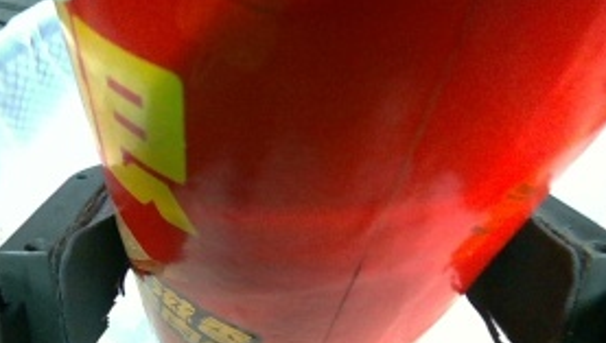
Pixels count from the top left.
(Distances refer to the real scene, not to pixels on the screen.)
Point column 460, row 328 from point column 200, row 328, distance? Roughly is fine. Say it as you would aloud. thirty-seven centimetres
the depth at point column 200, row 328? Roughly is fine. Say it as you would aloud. seven centimetres
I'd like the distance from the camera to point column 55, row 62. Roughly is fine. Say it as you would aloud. fourteen centimetres
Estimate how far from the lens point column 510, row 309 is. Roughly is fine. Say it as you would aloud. nine centimetres
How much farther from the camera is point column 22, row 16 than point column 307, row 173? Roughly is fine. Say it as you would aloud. nine centimetres
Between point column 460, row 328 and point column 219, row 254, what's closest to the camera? point column 219, row 254
